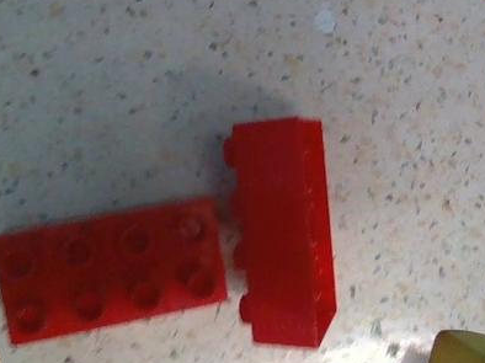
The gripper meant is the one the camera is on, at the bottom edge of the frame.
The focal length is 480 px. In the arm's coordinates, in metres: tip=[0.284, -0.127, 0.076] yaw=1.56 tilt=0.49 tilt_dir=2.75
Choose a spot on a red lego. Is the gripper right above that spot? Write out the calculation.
Red lego: at (83, 276)
Spot straight below the gripper: (180, 296)
Error right in the image: about -0.027 m
Error up in the image: about 0.007 m
Image right, in the arm's axes = (cos(yaw), sin(yaw)) = (cos(1.56), sin(1.56)) = (0.011, 1.000)
Image up, in the arm's axes = (-sin(yaw), cos(yaw)) = (-1.000, 0.011)
Move = error right * image right + error up * image up = -0.027 * (0.011, 1.000) + 0.007 * (-1.000, 0.011) = (-0.007, -0.027) m
New position = tip + move = (0.284, -0.127) + (-0.007, -0.027) = (0.277, -0.154) m
Length of the move = sqrt((-0.007)^2 + (-0.027)^2) = 0.028 m
Lined up (within 0.02 m)? 0.028 >= 0.02, so no
